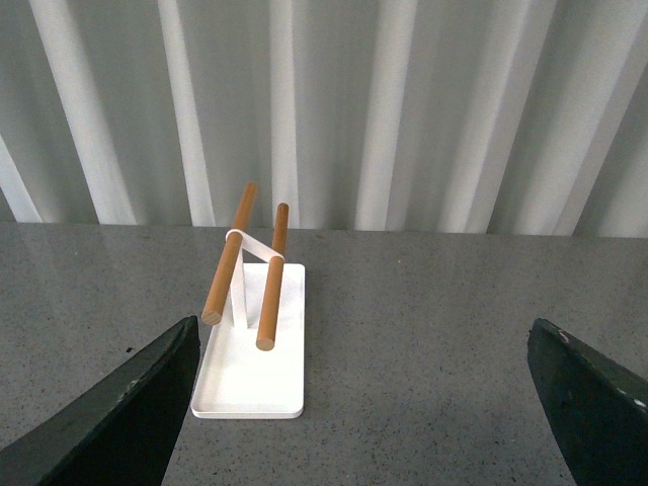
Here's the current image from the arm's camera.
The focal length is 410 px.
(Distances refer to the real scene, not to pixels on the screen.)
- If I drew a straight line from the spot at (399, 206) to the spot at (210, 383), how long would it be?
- about 16.9 in
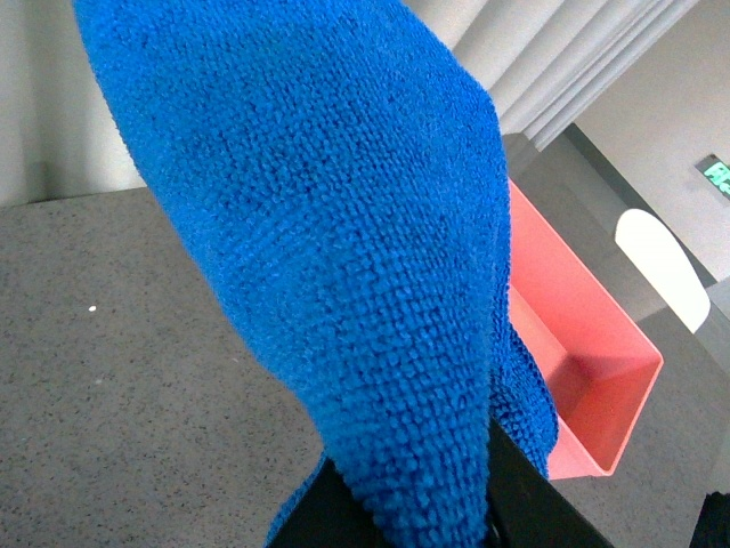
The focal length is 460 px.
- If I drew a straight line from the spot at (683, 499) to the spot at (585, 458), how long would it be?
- about 13.4 in
